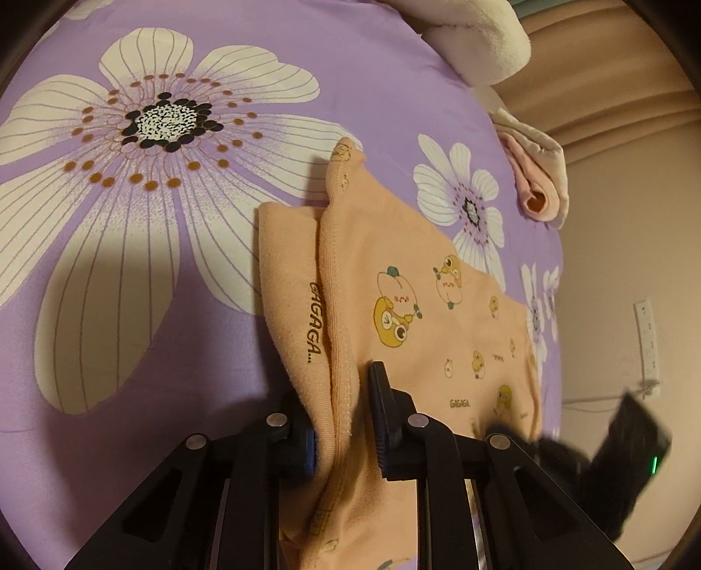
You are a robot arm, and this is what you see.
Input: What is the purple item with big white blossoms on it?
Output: It is a floral fabric cover, such as a bedsheet or other bedding.
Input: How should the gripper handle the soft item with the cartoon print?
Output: Pinch a fold of the fabric gently and lift it slowly so it doesn't snag or stretch.
Input: Depth reading at the spot at x=427, y=495 (inches)? Round it.
Output: The spot at x=427, y=495 sits about 2in away.
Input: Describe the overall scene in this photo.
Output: A black gripper reaches over a bed or similar surface covered in purple fabric with large white flowers. Between and beside its jaws is a peach-colored cloth item printed with small cartoon characters. A beige wall, a tan curtain and a white power strip or outlet are visible off to the right.
Input: how far away is the orange printed garment located at x=416, y=307 from the camera in this shot
In inches, please. Round it.
Output: Estimated at 7in.
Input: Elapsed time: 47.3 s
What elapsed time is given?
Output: 47.3 s
